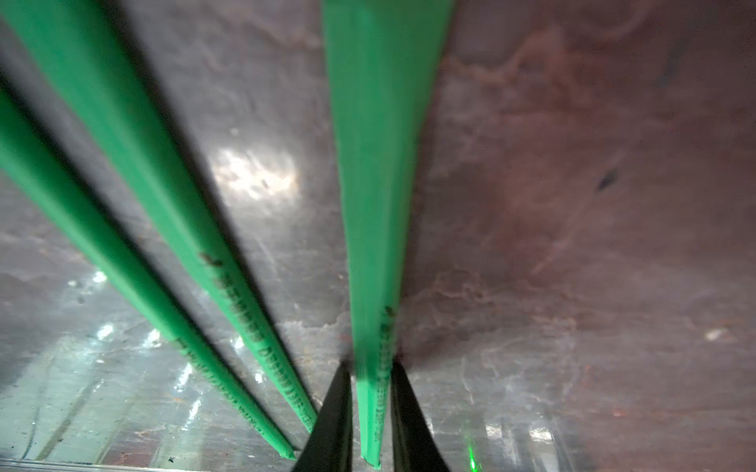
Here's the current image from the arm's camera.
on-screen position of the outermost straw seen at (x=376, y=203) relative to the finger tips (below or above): above
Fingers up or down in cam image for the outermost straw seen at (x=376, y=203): up
